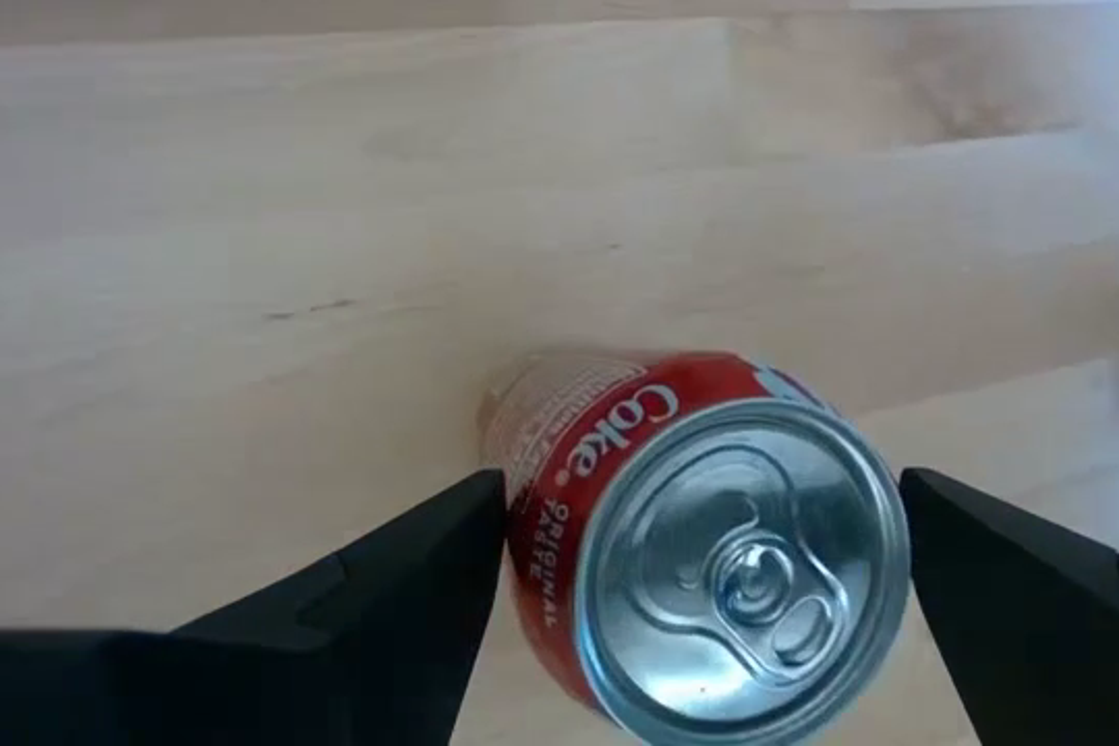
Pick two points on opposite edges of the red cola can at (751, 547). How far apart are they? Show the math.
Physical span ≈ 6.0 cm
Opposite edges: (508, 547), (906, 547)
Span in the image = 906 - 508 = 398 px
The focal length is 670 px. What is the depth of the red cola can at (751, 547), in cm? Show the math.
Distance = focal length · physical span / span in the image = 670 · 6.0 / 398 = 10.1 cm
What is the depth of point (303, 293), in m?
0.191
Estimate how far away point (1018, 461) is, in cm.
27.3
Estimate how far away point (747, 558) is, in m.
0.095
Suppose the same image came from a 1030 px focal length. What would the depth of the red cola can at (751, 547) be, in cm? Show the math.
Distance = focal length · physical span / span in the image = 1030 · 6.0 / 398 = 15.5 cm
